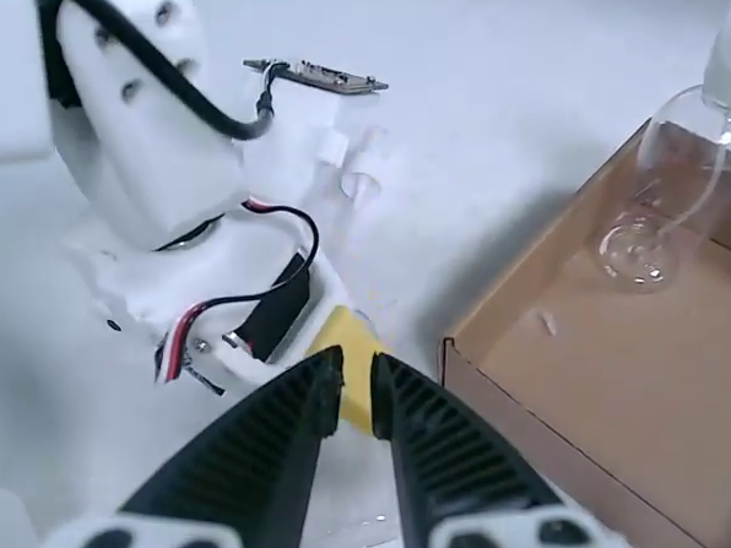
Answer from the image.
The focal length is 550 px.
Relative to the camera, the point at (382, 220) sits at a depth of 31 cm.
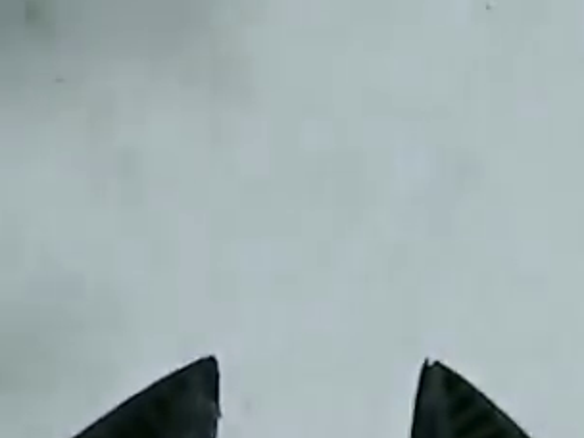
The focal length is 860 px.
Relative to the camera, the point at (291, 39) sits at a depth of 20 cm.
